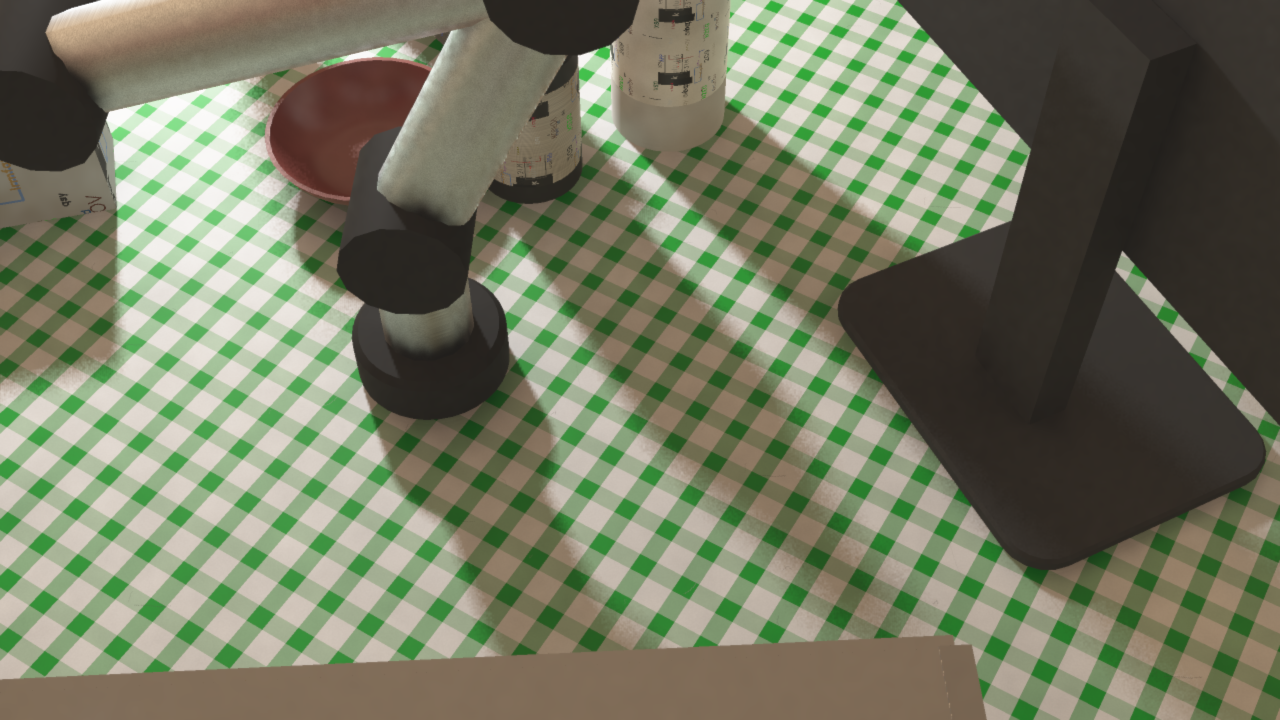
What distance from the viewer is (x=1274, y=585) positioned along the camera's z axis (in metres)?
0.841

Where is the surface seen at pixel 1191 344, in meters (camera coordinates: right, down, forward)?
(0.329, -0.009, 0.941)

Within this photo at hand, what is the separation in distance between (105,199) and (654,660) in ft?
2.219

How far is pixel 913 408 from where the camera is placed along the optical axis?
0.900m

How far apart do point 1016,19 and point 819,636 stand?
0.334 metres

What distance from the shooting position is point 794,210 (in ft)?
3.308

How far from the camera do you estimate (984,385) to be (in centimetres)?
91.0

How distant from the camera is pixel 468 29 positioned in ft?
2.349

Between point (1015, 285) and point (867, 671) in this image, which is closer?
point (867, 671)

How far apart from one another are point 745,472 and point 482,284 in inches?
8.21

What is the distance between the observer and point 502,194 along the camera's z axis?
1012 millimetres

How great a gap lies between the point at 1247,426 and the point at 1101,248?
0.606 feet

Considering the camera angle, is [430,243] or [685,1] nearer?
[430,243]

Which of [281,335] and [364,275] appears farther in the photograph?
[281,335]

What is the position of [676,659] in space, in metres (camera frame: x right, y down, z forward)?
(0.010, 0.085, 0.448)

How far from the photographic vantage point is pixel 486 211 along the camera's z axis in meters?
1.008

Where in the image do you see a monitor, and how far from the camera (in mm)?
(1096, 187), 750 mm

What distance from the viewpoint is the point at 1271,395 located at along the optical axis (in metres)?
0.727
